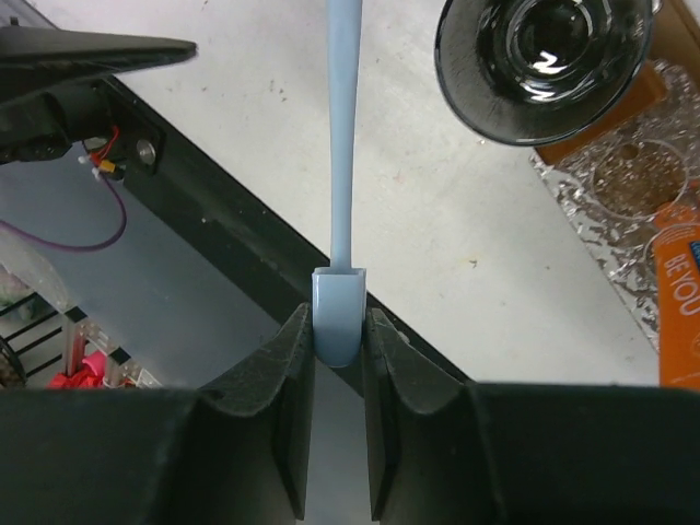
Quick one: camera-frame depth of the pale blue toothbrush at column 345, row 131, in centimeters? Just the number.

12.7

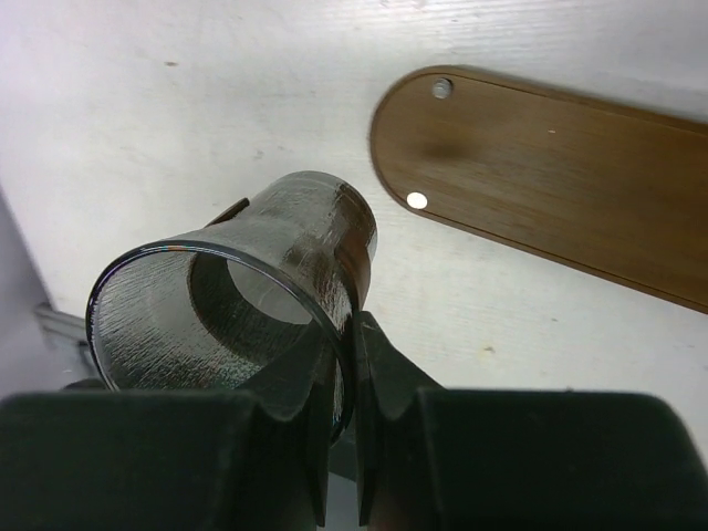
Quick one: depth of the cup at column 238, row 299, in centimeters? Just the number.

18.3

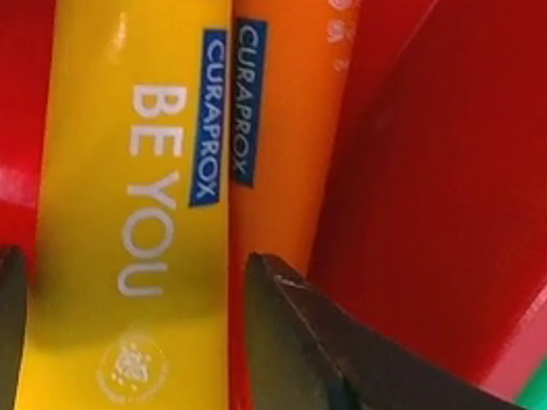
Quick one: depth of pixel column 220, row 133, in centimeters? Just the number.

14.5

